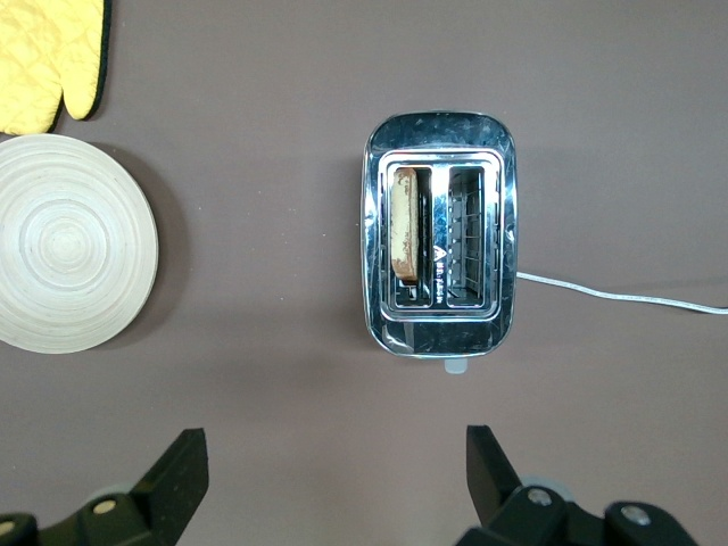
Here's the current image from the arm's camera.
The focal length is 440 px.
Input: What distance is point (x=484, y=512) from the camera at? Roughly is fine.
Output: about 0.13 metres
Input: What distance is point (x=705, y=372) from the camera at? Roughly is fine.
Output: about 0.61 metres
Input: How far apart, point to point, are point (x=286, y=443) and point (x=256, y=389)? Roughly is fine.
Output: about 0.09 metres
